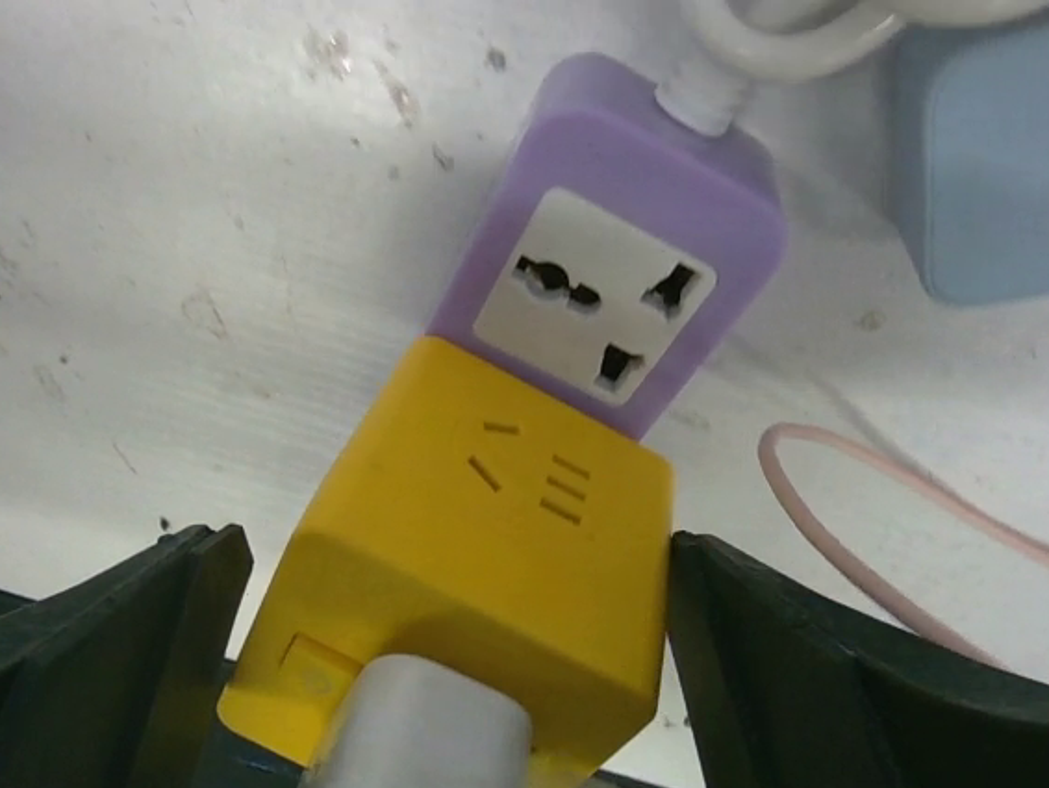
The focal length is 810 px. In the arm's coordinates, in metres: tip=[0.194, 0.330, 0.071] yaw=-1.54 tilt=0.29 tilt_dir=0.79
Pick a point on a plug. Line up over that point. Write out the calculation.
Plug: pixel (618, 264)
Going straight down, the gripper lands at: (498, 371)
Error right in the image ≈ 0.024 m
Error up in the image ≈ 0.046 m
Image right, in the arm's axes = (cos(yaw), sin(yaw)) = (cos(-1.54), sin(-1.54)) = (0.031, -1.000)
Image up, in the arm's axes = (-sin(yaw), cos(yaw)) = (1.000, 0.031)
Move = error right · image right + error up · image up = 0.024 · (0.031, -1.000) + 0.046 · (1.000, 0.031) = (0.047, -0.023) m
New position = tip + move = (0.194, 0.330) + (0.047, -0.023) = (0.241, 0.307) m
Distance to move = √(0.047² + (-0.023)²) = 0.052 m
Lined up before moving (within 0.02 m)? 0.052 ≥ 0.02, so no
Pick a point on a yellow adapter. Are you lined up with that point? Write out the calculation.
Yellow adapter: pixel (477, 551)
Going straight down, the gripper lands at: (498, 371)
Error right in the image ≈ 0.010 m (measured in the arm's xy plane; from this camera angle, the point appears left of the landing spot)
Error up in the image ≈ 0.020 m (measured in the arm's xy plane; from this camera angle, the point appears below the landing spot)
Image right, in the arm's axes = (cos(yaw), sin(yaw)) = (cos(-1.54), sin(-1.54)) = (0.031, -1.000)
Image up, in the arm's axes = (-sin(yaw), cos(yaw)) = (1.000, 0.031)
Move = error right · image right + error up · image up = 0.010 · (0.031, -1.000) + 0.020 · (1.000, 0.031) = (0.020, -0.009) m
New position = tip + move = (0.194, 0.330) + (0.020, -0.009) = (0.214, 0.321) m
Distance to move = √(0.020² + (-0.009)²) = 0.022 m
Lined up (within 0.02 m)? 0.022 ≥ 0.02, so no
